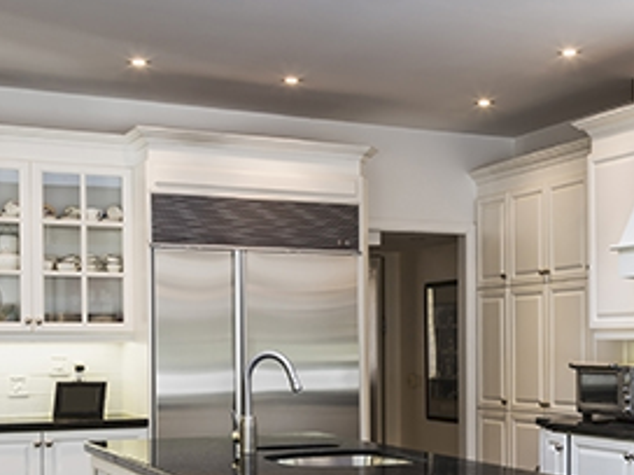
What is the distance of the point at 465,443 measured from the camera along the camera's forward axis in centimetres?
724

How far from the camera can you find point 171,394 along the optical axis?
5.90 meters

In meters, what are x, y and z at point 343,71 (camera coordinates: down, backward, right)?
(-0.85, -5.75, 0.15)

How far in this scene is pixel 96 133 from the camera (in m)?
6.23

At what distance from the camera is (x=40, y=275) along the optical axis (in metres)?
6.09

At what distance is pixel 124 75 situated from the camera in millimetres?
6038

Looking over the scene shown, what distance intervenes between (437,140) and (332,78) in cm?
152

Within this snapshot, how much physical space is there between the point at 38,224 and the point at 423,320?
3.37 m

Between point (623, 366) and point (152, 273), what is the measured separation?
8.17ft

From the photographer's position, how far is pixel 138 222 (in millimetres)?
6174

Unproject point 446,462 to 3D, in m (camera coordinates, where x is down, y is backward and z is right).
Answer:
(0.70, -3.37, 0.40)

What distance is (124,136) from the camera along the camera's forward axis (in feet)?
20.3

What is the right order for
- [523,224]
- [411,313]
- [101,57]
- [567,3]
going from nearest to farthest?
[567,3] < [101,57] < [523,224] < [411,313]

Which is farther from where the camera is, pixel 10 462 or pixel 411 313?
pixel 411 313

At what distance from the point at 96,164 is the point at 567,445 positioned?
2945 mm

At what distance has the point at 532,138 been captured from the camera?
24.0 feet

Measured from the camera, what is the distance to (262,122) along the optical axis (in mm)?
6933

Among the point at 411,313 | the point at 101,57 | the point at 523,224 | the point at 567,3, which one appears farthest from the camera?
the point at 411,313

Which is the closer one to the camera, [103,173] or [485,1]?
[485,1]

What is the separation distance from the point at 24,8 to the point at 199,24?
71cm

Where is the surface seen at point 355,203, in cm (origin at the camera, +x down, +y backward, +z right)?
(-19, -643, 23)

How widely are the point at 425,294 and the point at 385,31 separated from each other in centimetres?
377
